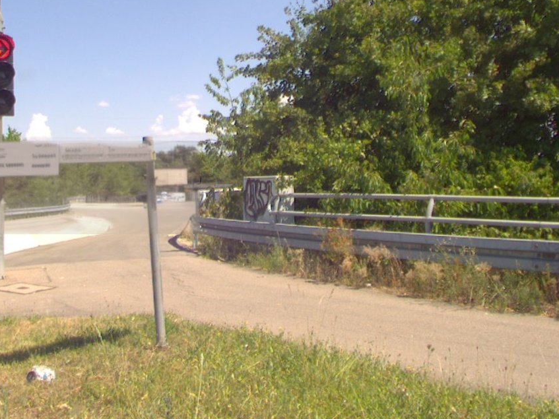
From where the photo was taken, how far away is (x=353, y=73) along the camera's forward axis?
10.6 meters

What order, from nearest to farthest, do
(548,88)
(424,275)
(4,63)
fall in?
(424,275), (4,63), (548,88)

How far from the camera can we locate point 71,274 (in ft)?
30.8

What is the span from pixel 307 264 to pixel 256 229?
1278 millimetres

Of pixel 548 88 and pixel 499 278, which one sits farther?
pixel 548 88

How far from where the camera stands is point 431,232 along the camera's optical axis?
7951 mm

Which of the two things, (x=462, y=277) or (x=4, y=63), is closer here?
(x=462, y=277)

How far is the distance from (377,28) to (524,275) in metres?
5.54

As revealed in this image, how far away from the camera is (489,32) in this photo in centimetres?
1099

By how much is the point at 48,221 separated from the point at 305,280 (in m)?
4.72

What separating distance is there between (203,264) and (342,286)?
2736mm

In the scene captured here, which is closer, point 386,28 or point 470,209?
point 470,209

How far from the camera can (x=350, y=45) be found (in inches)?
450

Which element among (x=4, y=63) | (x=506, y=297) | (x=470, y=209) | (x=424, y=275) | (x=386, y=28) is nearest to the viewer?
(x=506, y=297)

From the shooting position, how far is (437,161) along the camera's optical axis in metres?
8.35

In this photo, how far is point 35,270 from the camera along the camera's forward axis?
9.91 metres

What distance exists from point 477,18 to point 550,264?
15.4 feet

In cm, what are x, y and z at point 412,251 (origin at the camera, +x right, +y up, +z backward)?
(149, -45, -784)

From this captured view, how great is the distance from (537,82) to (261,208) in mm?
4293

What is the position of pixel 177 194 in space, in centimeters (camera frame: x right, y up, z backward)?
(-81, 11, -509)

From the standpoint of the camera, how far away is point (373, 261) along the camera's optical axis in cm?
835

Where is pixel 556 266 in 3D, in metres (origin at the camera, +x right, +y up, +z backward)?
(2.71, -0.54, -7.06)

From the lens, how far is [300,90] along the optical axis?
1190 cm
